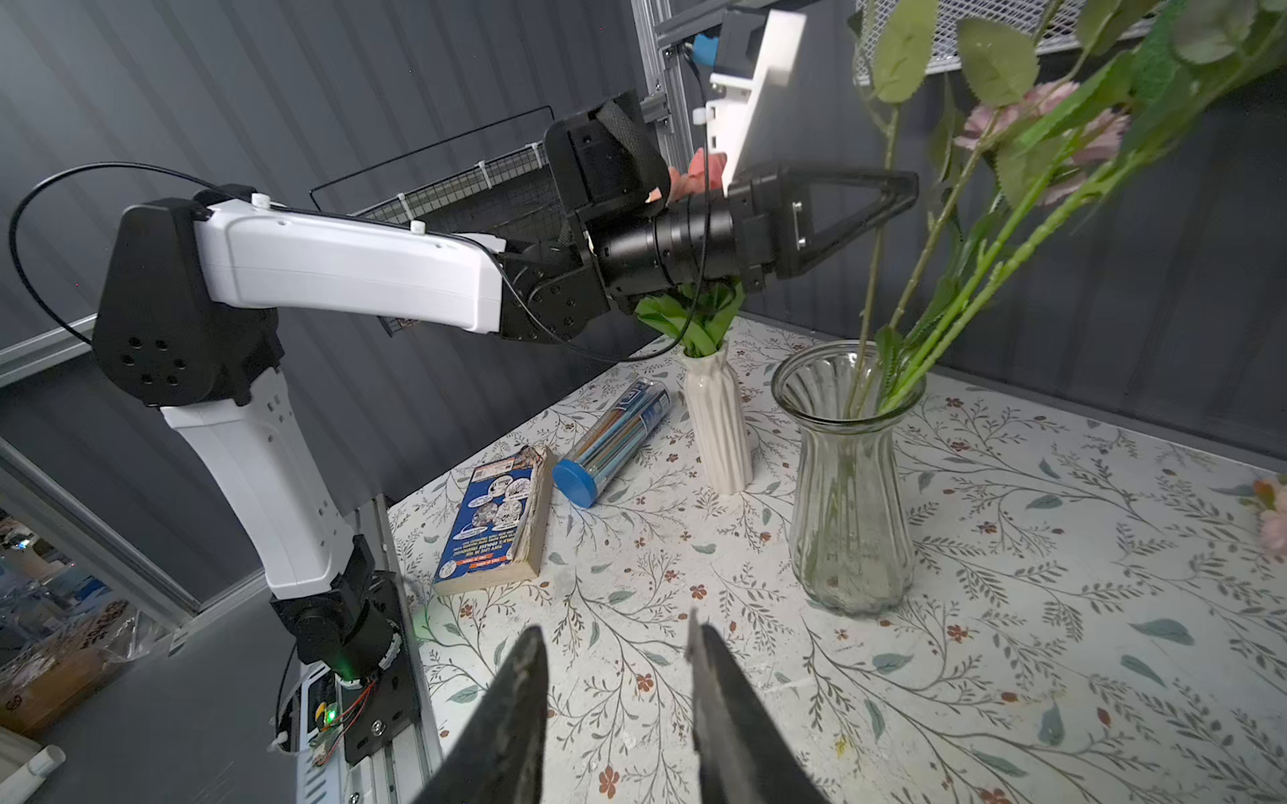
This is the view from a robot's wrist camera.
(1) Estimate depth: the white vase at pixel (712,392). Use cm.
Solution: 47.3cm
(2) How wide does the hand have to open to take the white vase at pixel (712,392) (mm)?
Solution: 54mm
